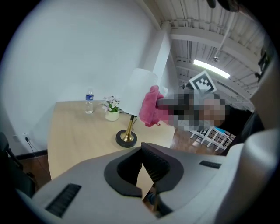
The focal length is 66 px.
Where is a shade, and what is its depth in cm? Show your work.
Position in the image: (137, 92)
Opposite edges: (127, 112), (148, 70)
Apparent span = √((148 − 127)² + (112 − 70)²) = 47 px
Real span ≈ 17.3 cm
Depth = focal length × real span ÷ apparent span = 66 × 17.3 ÷ 47 = 24.3 cm
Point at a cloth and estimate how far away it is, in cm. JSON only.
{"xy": [150, 107], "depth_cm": 20.0}
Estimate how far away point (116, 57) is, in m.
0.750
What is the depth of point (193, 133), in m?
2.129
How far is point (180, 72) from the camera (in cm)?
366.5
